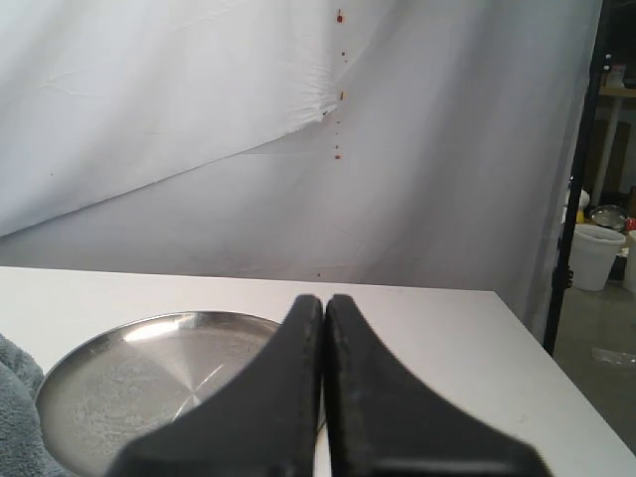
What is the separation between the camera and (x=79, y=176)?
944 millimetres

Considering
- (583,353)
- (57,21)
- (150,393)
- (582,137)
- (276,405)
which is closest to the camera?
(276,405)

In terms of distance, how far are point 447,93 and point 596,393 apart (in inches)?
56.87

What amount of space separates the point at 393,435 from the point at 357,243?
0.98 metres

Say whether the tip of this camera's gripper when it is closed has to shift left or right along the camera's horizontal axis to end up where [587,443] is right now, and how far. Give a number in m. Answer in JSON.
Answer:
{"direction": "right", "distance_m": 0.245}

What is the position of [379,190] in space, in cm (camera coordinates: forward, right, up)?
(100.1, 12.7, 5.7)

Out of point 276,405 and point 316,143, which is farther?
point 316,143

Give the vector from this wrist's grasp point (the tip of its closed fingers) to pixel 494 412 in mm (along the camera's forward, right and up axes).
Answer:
(360, 171, -156)

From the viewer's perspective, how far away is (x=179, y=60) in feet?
2.91

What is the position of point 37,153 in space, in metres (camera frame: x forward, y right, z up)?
(0.924, -0.523, 0.121)

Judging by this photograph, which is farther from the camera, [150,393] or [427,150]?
[427,150]

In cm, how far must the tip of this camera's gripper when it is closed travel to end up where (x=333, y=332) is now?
2.7

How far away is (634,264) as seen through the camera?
268.4 cm

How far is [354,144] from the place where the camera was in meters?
0.97

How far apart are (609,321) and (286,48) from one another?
2.24 meters

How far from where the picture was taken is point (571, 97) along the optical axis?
978mm

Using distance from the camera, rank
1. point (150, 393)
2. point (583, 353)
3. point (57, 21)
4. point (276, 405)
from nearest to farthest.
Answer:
point (276, 405)
point (150, 393)
point (57, 21)
point (583, 353)

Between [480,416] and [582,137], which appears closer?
[480,416]

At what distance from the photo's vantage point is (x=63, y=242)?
3.239 feet

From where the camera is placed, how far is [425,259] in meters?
1.06

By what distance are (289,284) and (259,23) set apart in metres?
0.47

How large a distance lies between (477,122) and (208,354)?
709 millimetres

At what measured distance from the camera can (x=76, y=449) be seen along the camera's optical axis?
384mm

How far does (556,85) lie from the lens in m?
0.97

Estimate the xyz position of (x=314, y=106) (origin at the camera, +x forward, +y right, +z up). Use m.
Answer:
(0.933, -0.005, 0.212)

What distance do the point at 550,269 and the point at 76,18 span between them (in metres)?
1.06

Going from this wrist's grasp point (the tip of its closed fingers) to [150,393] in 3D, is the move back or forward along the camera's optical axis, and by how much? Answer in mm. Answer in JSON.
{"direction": "forward", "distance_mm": 340}
